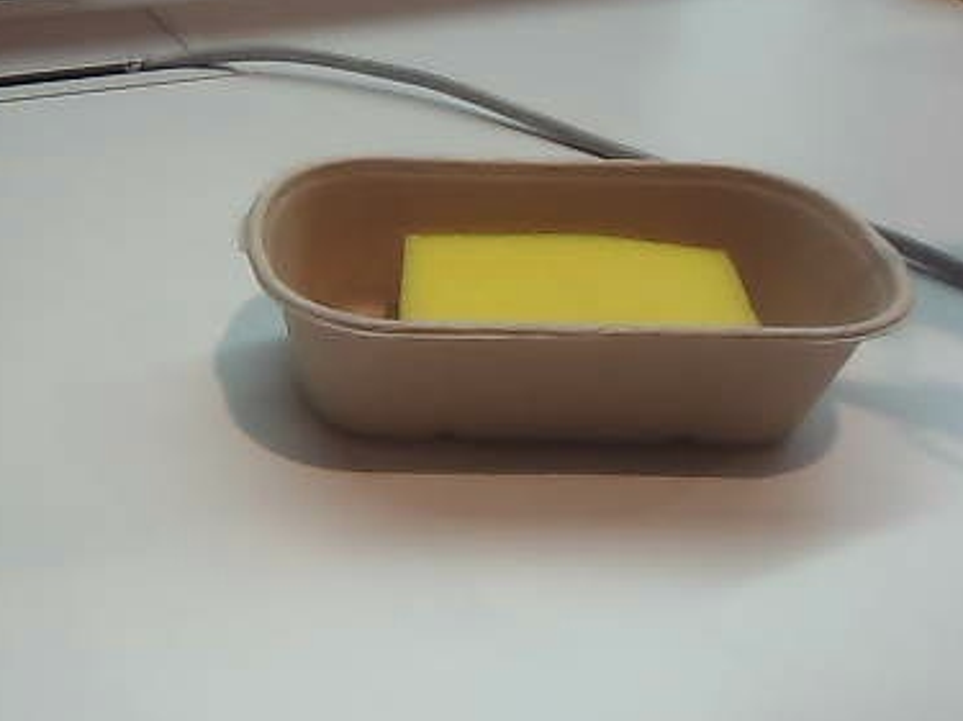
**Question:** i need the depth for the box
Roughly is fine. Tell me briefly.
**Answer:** Around 12 in.

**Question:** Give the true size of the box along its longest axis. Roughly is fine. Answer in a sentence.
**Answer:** My estimate is 7 in.

